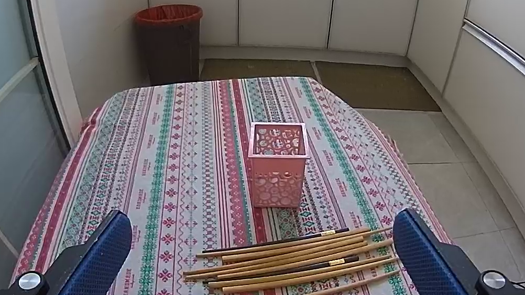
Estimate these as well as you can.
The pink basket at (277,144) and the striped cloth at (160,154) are 21.3cm apart.
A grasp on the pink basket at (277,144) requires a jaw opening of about 6.8cm.
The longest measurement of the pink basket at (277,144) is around 11.9cm.
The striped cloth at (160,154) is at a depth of 53.9cm.
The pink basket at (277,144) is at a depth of 46.5cm.
